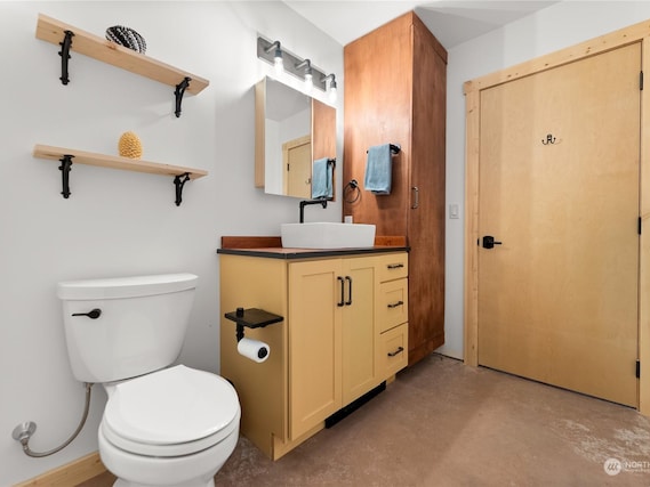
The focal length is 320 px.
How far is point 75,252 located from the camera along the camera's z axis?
1.25 m

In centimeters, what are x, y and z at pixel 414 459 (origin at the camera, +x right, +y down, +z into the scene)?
(39, 93, 140)

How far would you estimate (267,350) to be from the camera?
1.26 meters

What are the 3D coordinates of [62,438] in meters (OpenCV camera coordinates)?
(-1.01, 0.75, 1.23)

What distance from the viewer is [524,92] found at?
2176 mm

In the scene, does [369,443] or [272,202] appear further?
[272,202]

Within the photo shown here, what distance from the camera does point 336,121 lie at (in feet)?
7.84

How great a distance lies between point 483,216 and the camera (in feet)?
7.74

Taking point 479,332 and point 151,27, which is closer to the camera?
point 151,27

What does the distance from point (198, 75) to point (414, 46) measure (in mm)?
1384

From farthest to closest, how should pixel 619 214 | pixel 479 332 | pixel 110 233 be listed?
pixel 479 332
pixel 619 214
pixel 110 233

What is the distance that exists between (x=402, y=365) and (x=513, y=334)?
86cm

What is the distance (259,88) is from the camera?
183 centimetres

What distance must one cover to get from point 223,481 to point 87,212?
119 cm

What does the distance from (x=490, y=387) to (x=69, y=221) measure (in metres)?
2.42

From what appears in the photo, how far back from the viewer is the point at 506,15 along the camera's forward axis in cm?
217

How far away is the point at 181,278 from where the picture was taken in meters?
1.35

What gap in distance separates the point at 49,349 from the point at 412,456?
153cm

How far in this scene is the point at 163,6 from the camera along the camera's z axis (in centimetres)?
148

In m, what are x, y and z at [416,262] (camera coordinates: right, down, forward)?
(0.62, 0.13, 2.18)

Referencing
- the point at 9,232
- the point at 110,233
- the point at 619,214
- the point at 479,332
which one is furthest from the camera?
the point at 479,332

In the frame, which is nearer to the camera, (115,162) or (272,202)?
(115,162)

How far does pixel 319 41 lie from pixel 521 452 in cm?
266
